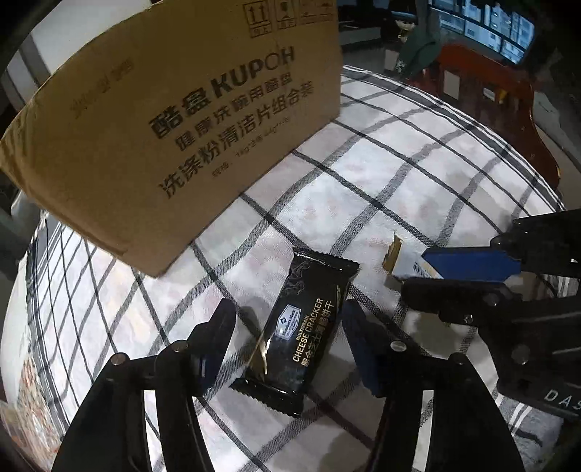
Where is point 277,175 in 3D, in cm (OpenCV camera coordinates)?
(-0.8, -5.8, 17.4)

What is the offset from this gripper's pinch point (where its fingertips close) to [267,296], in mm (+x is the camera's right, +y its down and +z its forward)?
(-12, -5, 4)

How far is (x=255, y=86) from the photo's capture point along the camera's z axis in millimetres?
109

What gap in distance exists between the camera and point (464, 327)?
4.02 inches

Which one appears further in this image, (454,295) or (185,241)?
(185,241)

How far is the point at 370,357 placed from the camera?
0.07 meters

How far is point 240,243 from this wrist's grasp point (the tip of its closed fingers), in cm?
5.5

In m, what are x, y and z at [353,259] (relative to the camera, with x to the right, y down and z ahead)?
(0.041, 0.007, 0.136)

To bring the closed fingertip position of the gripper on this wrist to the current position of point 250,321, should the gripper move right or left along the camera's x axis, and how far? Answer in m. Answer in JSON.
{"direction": "left", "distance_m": 0.022}

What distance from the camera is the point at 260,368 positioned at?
0.10m

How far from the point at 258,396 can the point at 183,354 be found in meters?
0.05

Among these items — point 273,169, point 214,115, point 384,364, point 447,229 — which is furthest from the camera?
point 273,169

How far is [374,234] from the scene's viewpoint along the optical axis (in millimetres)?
141

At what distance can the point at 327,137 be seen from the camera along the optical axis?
187mm

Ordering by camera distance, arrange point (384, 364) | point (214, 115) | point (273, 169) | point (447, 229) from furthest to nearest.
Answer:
point (273, 169) → point (447, 229) → point (214, 115) → point (384, 364)

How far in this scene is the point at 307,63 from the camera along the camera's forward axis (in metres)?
0.12

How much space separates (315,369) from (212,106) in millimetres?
152

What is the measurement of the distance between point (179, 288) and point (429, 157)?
235 millimetres

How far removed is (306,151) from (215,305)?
144 mm

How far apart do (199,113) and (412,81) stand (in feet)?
1.48

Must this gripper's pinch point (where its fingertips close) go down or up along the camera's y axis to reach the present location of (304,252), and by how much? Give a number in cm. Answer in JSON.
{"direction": "up", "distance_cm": 3.2}

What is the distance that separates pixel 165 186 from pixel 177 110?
0.145ft

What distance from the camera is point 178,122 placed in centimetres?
9.1

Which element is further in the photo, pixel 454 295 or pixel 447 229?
pixel 447 229

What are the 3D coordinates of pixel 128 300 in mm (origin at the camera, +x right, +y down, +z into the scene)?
(-134, 45, 149)

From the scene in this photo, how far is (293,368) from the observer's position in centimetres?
10.3
